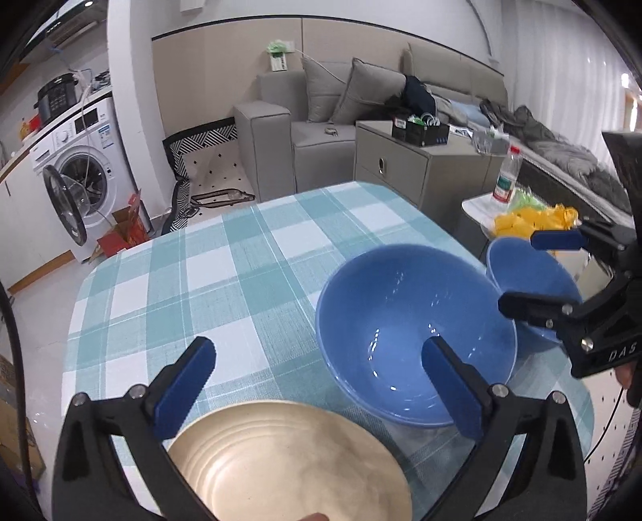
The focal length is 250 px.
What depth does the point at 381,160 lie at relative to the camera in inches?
31.79

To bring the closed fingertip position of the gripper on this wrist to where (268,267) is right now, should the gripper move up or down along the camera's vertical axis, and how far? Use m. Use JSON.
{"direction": "up", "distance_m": 0.034}

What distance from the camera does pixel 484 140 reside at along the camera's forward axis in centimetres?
68.9

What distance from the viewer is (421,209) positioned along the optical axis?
0.734 meters

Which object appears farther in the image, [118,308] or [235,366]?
[118,308]

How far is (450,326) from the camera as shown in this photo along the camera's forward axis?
0.217 m

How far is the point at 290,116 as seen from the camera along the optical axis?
3.036 ft

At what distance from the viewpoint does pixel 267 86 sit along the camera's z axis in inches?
50.35

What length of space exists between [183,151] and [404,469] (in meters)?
1.922

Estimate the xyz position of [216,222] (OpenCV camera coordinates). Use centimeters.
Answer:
(-19.4, -8.3, 43.5)

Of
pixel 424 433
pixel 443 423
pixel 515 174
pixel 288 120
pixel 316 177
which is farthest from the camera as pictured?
pixel 316 177

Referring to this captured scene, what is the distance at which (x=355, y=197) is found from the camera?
486 millimetres

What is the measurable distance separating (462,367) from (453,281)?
0.164 m

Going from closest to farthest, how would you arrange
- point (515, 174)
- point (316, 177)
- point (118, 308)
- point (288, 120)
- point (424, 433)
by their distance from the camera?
point (424, 433) < point (118, 308) < point (515, 174) < point (288, 120) < point (316, 177)

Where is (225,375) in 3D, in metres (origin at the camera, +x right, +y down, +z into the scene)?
(-0.100, 0.117, 0.231)

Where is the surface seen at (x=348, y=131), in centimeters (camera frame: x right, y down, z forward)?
(16.7, -74.5, 120.8)

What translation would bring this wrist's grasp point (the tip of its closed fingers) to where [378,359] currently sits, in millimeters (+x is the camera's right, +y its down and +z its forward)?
(57, 54, 88)

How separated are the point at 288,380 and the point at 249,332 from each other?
0.249 feet

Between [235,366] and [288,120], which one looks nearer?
[235,366]

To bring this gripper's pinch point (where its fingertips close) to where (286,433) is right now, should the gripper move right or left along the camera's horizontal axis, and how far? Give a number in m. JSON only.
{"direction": "left", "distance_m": 0.027}

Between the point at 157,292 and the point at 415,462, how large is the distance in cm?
39.2

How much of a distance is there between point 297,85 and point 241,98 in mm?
397

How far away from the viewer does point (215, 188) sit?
151.9cm

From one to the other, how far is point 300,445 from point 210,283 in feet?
0.806

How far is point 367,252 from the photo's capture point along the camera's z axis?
0.224 meters

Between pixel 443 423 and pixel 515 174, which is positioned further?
pixel 515 174

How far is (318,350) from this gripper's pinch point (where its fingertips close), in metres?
0.137
